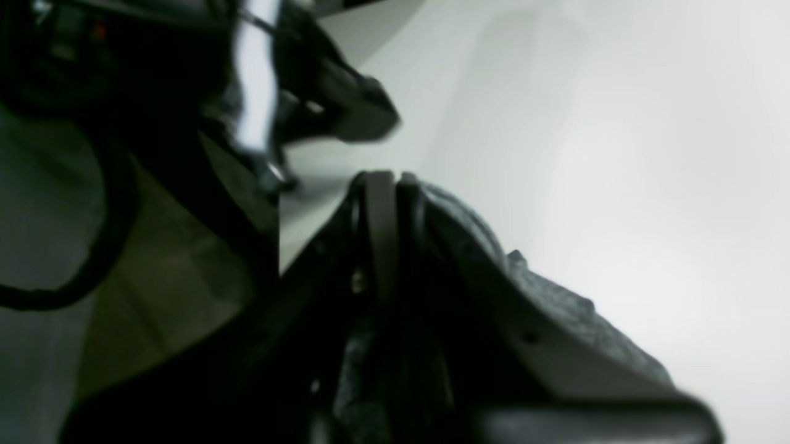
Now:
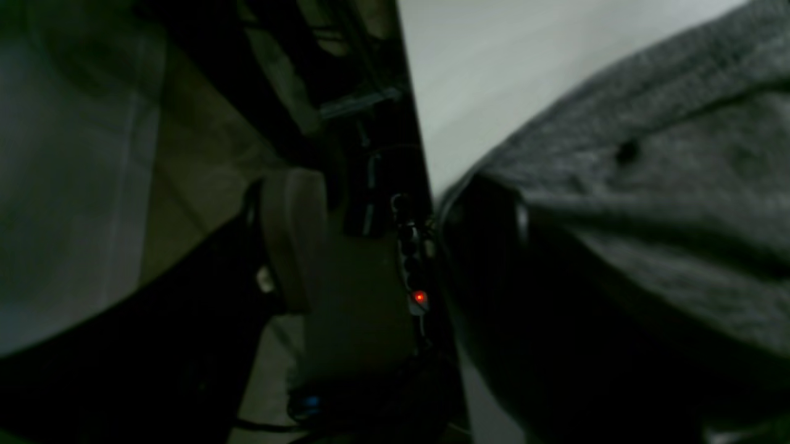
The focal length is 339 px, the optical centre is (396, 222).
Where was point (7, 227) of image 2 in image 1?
out of view
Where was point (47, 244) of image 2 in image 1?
out of view
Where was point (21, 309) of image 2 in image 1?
out of view
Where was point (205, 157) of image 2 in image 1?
[155, 249]
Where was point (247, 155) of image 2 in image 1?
[197, 248]
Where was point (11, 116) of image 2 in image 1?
out of view
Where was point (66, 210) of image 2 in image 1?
out of view
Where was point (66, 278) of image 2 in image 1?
out of view
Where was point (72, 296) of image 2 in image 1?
out of view
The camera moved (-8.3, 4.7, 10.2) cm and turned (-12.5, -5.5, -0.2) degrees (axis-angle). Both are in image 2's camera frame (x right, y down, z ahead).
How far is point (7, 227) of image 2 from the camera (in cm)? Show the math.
In image 1: out of view, so can't triangulate
Estimated depth ≈ 81.8 cm
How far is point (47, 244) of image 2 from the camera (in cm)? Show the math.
In image 1: out of view, so can't triangulate
Estimated depth ≈ 89.2 cm
